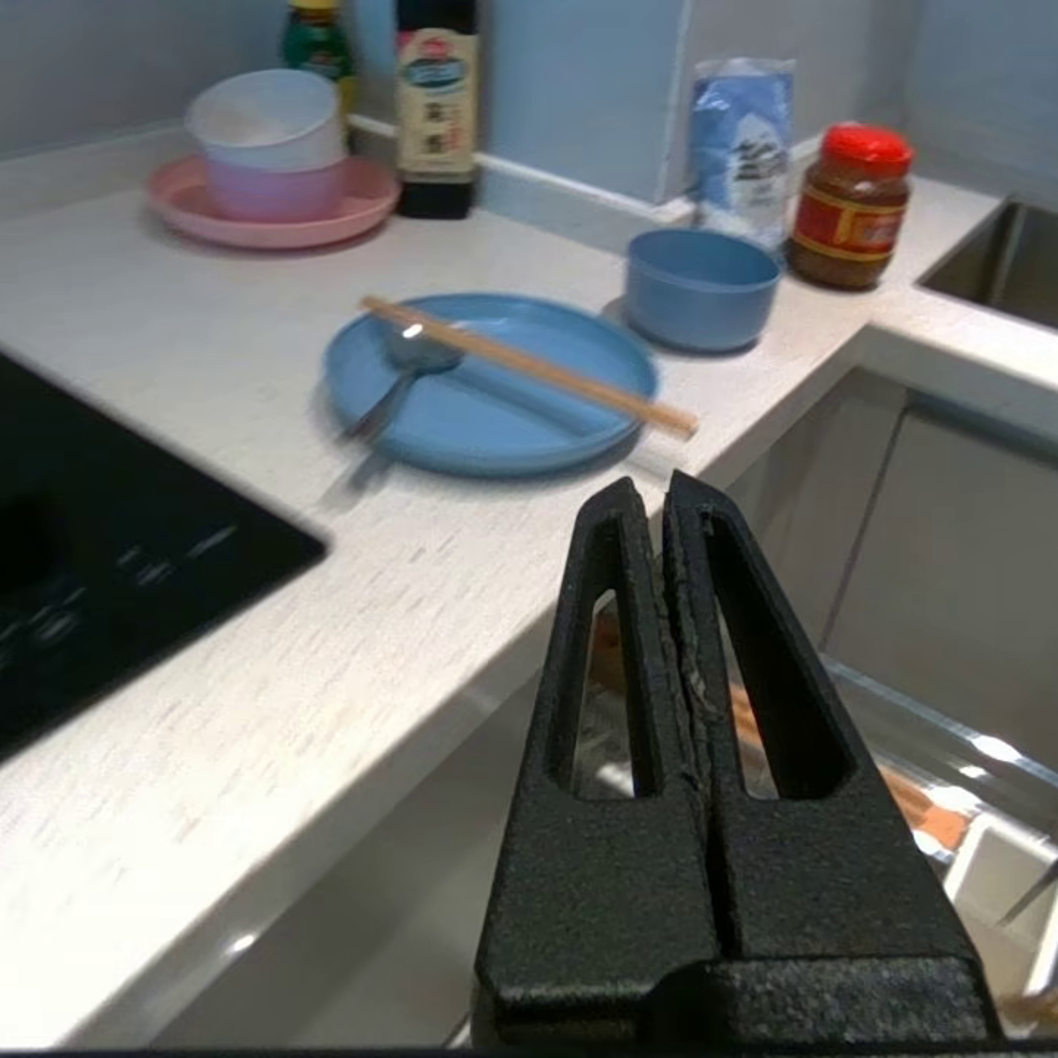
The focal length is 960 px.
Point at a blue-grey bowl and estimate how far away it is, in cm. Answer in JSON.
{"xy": [700, 288], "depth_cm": 63.8}
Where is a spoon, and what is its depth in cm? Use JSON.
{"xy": [412, 365], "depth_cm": 60.0}
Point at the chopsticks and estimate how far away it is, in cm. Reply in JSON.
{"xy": [529, 366], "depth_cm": 56.9}
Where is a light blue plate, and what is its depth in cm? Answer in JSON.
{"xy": [507, 420], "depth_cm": 57.3}
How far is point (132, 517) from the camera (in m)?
0.458
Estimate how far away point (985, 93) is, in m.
1.163
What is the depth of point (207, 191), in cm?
77.5
